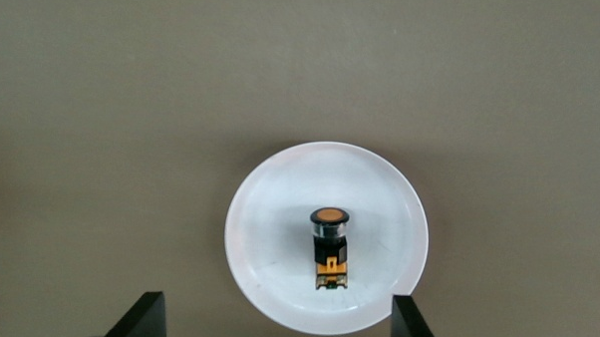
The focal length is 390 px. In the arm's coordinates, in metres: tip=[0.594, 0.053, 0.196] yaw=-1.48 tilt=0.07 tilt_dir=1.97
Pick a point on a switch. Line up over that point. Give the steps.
Switch: pixel (330, 244)
Going straight down, the gripper lands at: (308, 198)
Error right in the picture ≈ 0.020 m
Error up in the picture ≈ -0.033 m
Picture right, in the arm's axes = (cos(yaw), sin(yaw)) = (cos(-1.48), sin(-1.48)) = (0.091, -0.996)
Picture up, in the arm's axes = (-sin(yaw), cos(yaw)) = (0.996, 0.091)
Move = error right * picture right + error up * picture up = 0.020 * (0.091, -0.996) + (-0.033) * (0.996, 0.091) = (-0.031, -0.023) m
Target = tip + move = (0.594, 0.053) + (-0.031, -0.023) = (0.563, 0.030) m
Length of the move = sqrt((-0.031)^2 + (-0.023)^2) = 0.039 m
Lined up already (within 0.02 m)? 0.039 >= 0.02, so no
